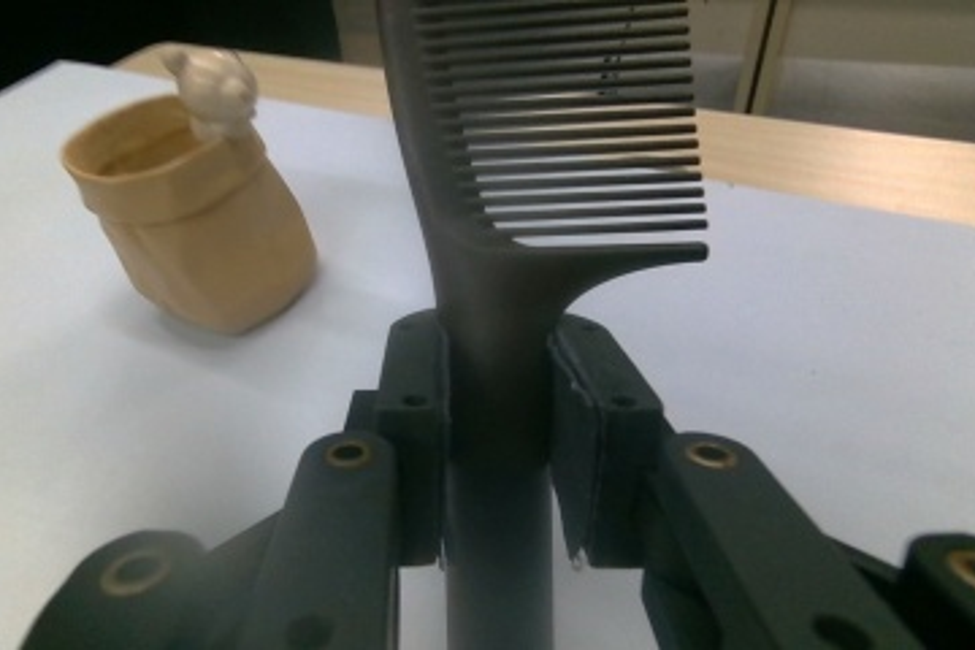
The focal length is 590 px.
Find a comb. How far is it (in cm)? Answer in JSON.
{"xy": [543, 88], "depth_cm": 8.0}
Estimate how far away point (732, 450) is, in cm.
6.9
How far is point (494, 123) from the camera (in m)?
0.08
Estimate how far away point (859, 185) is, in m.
0.29
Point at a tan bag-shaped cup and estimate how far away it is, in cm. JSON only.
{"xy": [188, 196], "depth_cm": 20.7}
